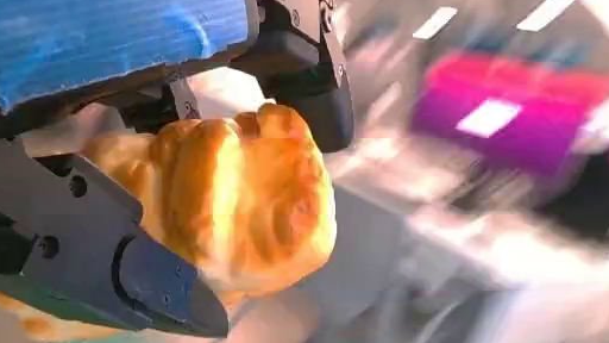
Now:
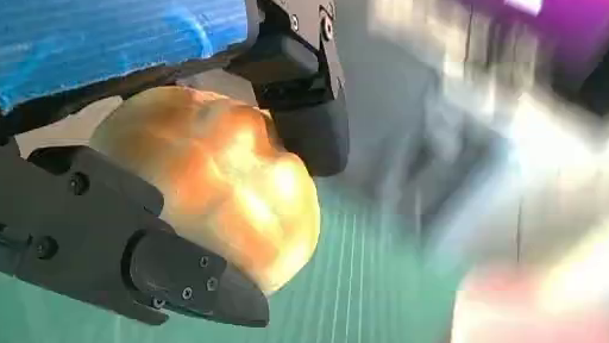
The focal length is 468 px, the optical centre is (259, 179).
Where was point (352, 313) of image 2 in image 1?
out of view
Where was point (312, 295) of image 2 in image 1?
out of view
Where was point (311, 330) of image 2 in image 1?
out of view
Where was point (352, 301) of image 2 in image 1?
out of view
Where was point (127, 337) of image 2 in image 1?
out of view
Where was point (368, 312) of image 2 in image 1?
out of view
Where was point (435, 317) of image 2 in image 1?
out of view
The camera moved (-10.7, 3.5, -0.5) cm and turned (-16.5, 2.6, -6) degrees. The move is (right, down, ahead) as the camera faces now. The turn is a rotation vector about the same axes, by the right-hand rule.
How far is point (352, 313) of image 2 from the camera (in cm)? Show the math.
Same point in image 1: out of view, so can't triangulate
Estimated depth ≈ 34.4 cm
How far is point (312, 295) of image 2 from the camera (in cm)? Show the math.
Same point in image 1: out of view, so can't triangulate
Estimated depth ≈ 33.8 cm
